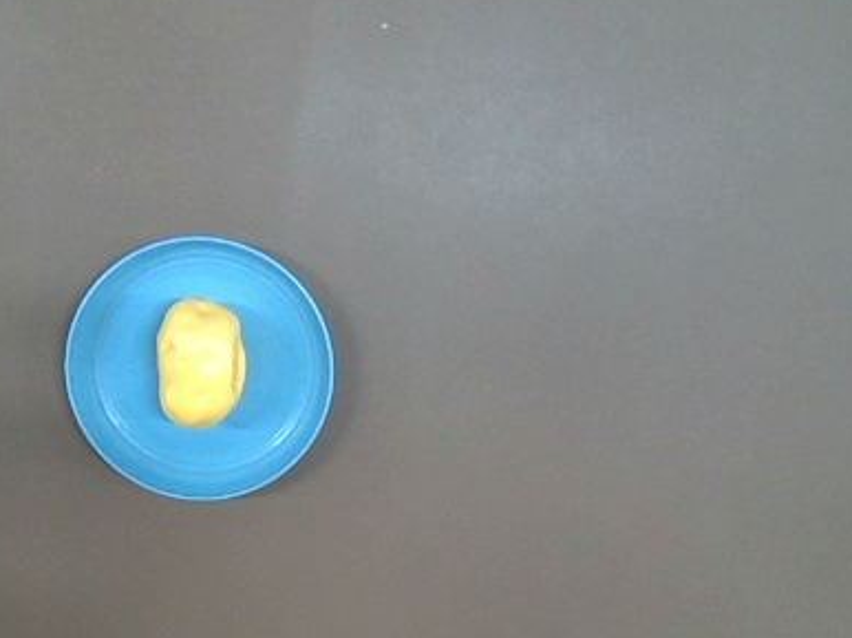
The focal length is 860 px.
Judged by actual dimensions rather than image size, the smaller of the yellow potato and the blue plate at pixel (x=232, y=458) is the yellow potato.
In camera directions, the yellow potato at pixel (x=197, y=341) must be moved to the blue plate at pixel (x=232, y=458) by 0.018 m to the right, 0.089 m down and 0.058 m forward.
